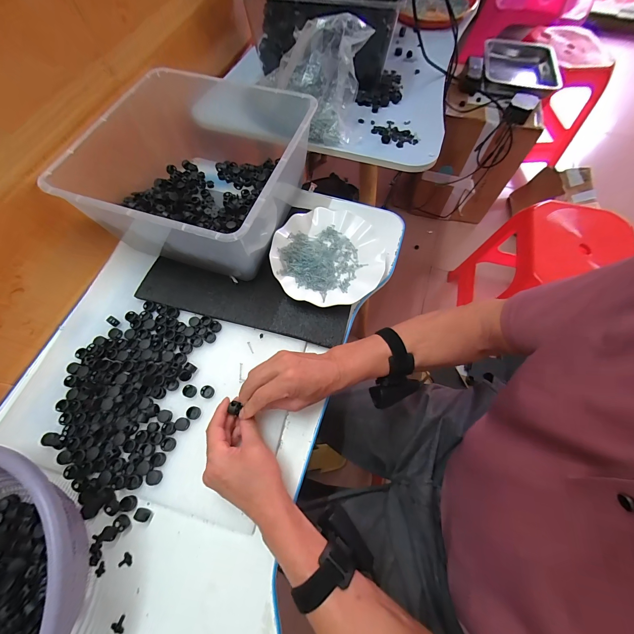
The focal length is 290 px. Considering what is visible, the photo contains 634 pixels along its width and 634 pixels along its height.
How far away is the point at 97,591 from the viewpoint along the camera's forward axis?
0.333 m

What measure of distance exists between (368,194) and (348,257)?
27.9 cm

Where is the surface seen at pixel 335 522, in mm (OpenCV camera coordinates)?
(22, 242, 342)

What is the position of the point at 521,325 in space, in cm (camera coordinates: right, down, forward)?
(24.2, 1.0, 34.4)

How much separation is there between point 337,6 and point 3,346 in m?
0.729

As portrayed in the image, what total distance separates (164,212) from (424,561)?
0.667 m

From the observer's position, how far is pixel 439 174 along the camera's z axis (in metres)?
1.110

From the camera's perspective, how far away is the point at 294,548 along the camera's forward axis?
29.3 centimetres

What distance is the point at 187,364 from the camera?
16.41 inches

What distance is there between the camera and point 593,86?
107.5cm

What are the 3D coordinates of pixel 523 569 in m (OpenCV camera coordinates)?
(0.175, 0.214, 0.246)

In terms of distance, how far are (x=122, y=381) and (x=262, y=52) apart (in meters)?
0.687

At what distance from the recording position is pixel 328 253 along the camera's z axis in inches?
19.27

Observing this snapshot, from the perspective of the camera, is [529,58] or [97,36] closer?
[97,36]

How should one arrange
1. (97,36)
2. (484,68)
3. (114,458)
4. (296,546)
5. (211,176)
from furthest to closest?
(484,68) > (211,176) > (97,36) > (114,458) > (296,546)

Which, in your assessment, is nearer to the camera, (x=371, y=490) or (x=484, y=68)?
(x=371, y=490)

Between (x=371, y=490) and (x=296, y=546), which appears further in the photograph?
(x=371, y=490)

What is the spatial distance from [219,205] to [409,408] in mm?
500

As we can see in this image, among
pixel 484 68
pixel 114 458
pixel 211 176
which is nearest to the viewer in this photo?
pixel 114 458

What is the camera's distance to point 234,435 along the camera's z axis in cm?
37.9

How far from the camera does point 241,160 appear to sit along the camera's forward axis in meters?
0.605

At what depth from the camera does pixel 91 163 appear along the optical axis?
1.659ft

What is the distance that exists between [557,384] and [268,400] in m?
0.294
